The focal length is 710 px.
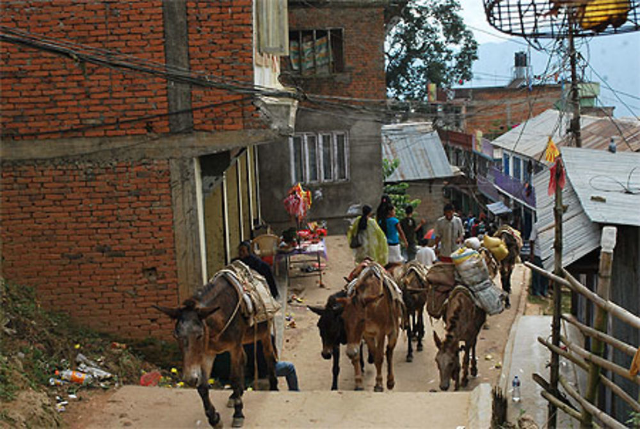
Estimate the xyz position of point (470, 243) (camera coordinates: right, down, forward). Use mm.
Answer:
(2438, 476, 11469)

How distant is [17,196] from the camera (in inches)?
394

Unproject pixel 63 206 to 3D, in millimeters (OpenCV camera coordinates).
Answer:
(-3632, -118, 10047)

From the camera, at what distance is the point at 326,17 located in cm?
1986

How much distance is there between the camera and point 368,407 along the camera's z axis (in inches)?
333

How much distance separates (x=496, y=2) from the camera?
625cm

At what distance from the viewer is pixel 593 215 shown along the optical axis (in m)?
6.31

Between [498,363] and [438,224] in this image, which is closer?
[498,363]

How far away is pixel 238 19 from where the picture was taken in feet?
32.5

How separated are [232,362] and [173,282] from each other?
2.25 metres

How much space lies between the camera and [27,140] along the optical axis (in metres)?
9.95

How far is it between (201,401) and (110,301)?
2.45 meters

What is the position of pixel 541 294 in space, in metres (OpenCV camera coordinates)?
(5.01, 1.81, 16.08)

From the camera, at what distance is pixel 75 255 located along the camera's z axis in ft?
33.2

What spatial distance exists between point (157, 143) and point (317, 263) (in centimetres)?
813

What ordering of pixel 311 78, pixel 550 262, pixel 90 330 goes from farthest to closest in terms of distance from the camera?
pixel 311 78
pixel 90 330
pixel 550 262

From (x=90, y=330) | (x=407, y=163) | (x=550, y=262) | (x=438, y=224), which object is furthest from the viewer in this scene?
(x=407, y=163)

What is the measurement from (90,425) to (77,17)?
548cm

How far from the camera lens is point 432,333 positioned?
13508 mm

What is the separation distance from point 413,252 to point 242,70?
9145 millimetres

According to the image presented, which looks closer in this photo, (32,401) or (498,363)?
(32,401)

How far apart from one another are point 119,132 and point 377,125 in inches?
459

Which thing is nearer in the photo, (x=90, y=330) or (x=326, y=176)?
(x=90, y=330)
